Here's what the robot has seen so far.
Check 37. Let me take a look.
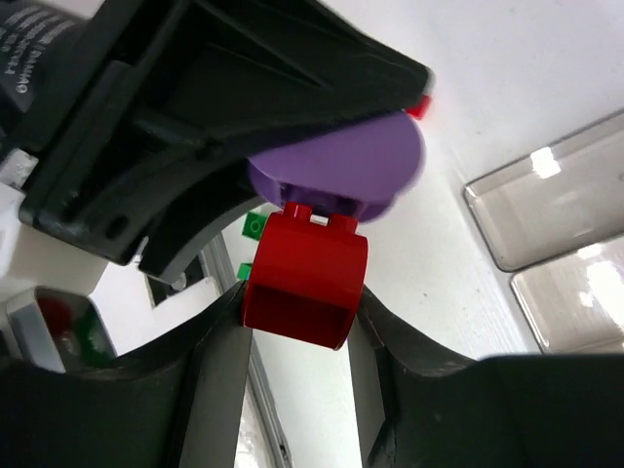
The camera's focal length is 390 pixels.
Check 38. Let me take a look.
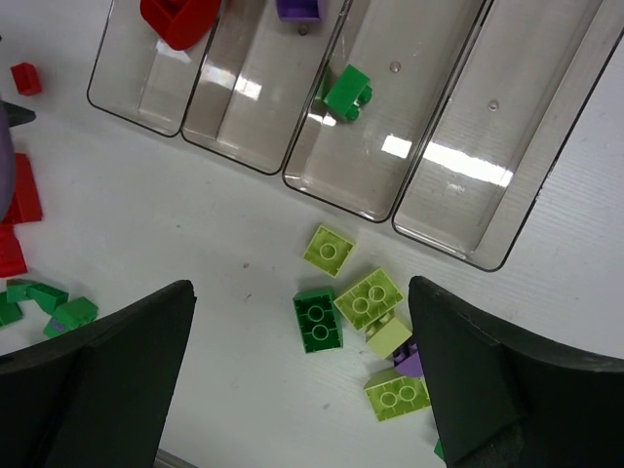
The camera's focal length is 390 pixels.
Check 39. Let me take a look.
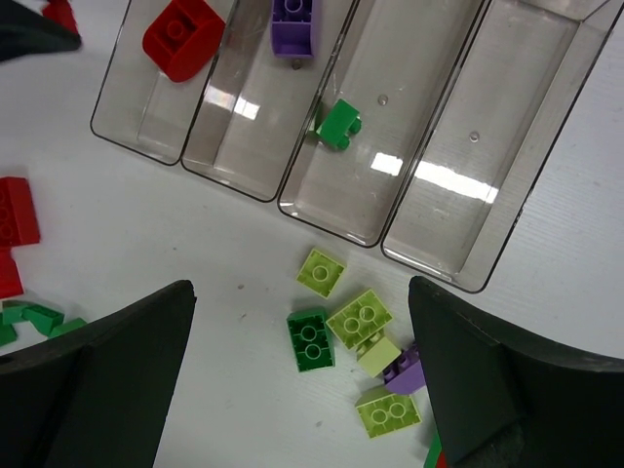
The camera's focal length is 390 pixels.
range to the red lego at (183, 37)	29.3 cm
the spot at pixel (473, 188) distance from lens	31.5 cm
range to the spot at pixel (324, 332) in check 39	32.2 cm
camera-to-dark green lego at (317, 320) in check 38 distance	31.0 cm
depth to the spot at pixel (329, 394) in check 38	33.9 cm
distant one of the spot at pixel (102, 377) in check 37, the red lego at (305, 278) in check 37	the red lego at (305, 278) in check 37
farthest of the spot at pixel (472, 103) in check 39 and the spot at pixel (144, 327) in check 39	the spot at pixel (472, 103) in check 39
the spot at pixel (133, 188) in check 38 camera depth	34.3 cm
